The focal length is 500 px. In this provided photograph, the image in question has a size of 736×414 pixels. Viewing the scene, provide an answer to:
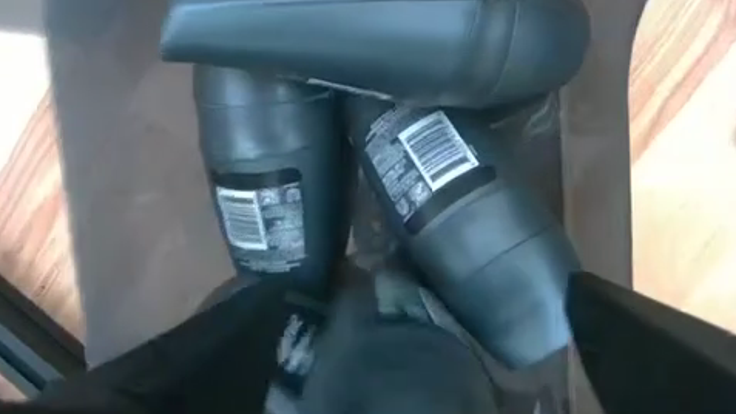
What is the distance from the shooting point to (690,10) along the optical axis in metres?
0.165

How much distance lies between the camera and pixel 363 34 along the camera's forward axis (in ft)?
0.399

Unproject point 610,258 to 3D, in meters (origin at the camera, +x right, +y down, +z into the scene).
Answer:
(0.089, 0.019, 0.180)

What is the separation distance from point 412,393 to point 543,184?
99mm

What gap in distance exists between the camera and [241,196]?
0.530 ft

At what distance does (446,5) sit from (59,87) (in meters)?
0.183

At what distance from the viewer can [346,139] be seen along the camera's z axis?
0.169m

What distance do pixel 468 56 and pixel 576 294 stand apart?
0.063 m

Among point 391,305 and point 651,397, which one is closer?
point 651,397

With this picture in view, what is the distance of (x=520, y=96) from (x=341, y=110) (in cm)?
5.8

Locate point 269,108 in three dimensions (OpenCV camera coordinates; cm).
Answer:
(-3.0, -3.0, 15.1)

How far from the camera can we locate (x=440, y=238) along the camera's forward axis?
148 millimetres

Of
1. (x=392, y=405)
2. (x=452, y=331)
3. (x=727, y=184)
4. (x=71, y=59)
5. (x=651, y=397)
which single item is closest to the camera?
(x=651, y=397)

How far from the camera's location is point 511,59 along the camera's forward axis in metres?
0.126

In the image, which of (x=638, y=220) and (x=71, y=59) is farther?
(x=71, y=59)

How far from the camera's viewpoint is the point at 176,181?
21.4 cm

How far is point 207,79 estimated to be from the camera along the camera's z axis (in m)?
0.152

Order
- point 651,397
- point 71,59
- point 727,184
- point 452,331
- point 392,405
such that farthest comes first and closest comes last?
point 71,59
point 727,184
point 452,331
point 392,405
point 651,397

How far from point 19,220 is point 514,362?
0.737 ft

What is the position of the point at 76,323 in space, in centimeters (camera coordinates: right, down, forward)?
(-13.4, 5.4, 23.4)

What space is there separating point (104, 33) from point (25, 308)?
128 mm

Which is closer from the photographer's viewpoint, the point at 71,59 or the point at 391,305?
the point at 391,305

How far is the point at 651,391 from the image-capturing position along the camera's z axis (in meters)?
0.077
